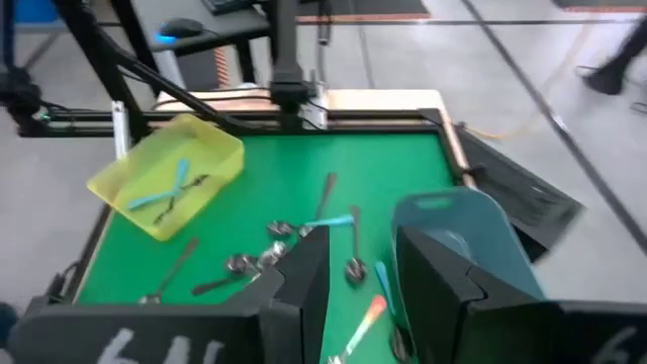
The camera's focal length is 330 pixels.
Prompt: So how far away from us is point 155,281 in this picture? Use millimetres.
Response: 572 millimetres

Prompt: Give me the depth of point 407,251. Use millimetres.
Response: 94 millimetres

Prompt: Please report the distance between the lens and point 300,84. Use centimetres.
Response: 69.6 centimetres

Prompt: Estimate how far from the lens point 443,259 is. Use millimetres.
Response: 79 millimetres

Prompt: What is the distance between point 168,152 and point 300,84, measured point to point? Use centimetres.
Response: 34.0 centimetres

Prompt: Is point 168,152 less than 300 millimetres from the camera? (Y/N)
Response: N

